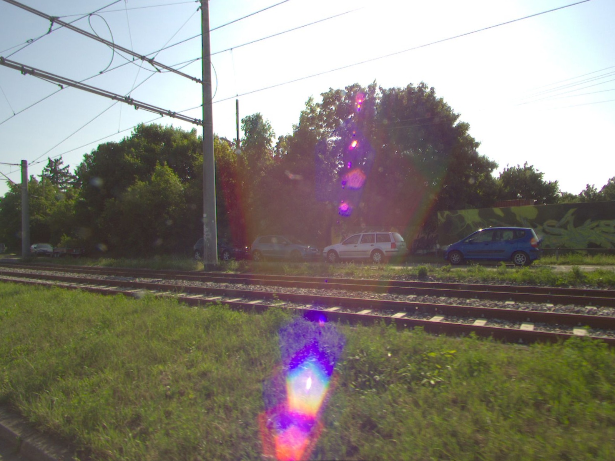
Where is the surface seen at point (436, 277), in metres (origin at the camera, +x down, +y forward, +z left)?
(1.26, 10.29, -3.60)

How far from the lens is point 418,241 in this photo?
3554 cm

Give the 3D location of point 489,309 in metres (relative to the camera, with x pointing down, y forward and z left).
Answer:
(1.31, 6.35, -3.16)

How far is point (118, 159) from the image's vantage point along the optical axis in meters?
36.0

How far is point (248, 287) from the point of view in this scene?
10.00 m

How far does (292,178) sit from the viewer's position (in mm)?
26512

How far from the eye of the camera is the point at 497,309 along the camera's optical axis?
6.27 m

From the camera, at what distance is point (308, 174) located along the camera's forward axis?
2677 centimetres

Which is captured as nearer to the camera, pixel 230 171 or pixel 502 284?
pixel 502 284

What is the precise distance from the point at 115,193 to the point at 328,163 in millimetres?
21154

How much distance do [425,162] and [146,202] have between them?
2181 cm

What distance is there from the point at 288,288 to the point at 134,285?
4.67 meters

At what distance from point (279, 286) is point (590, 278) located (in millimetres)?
7574

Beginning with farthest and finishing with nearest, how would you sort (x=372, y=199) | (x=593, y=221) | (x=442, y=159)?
(x=442, y=159)
(x=372, y=199)
(x=593, y=221)

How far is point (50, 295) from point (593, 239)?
24.6 meters

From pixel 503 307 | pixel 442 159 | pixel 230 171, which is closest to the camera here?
pixel 503 307

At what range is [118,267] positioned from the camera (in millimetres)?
18349

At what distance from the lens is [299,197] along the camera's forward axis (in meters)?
24.1

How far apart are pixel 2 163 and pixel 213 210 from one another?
22345 mm

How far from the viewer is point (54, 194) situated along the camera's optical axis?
58.1 metres

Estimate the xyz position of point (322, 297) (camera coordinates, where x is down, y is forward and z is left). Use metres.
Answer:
(1.27, 7.45, -0.30)

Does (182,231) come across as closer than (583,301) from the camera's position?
No

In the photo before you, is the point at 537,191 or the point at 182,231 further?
the point at 537,191
